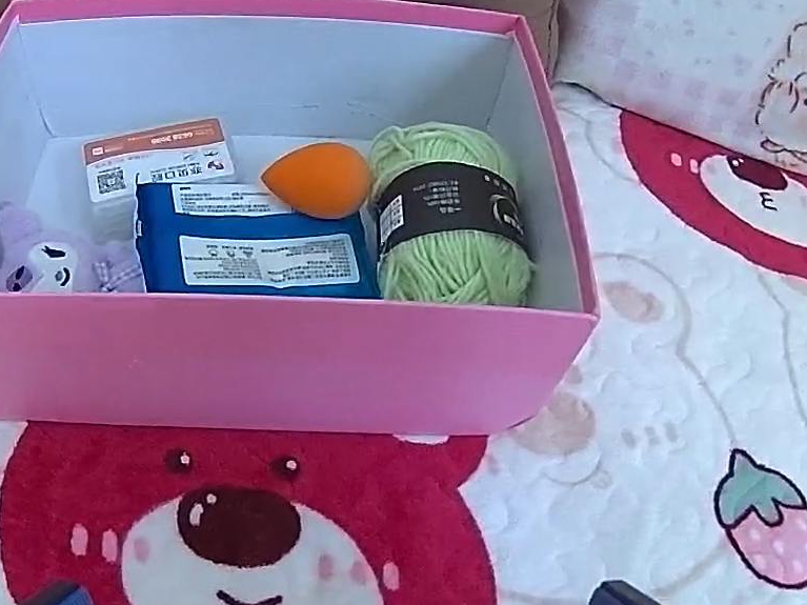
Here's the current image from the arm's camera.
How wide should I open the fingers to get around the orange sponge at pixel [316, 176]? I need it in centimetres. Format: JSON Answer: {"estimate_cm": 3.9}
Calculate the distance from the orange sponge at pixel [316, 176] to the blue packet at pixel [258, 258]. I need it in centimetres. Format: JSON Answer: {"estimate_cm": 5.1}
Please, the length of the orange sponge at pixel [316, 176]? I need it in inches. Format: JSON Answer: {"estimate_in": 2.2}
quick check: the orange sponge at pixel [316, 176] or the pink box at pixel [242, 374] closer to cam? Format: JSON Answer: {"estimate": "pink box"}
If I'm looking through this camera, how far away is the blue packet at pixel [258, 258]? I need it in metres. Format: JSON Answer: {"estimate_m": 0.391}
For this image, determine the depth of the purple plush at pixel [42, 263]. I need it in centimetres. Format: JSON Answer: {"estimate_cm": 36.9}
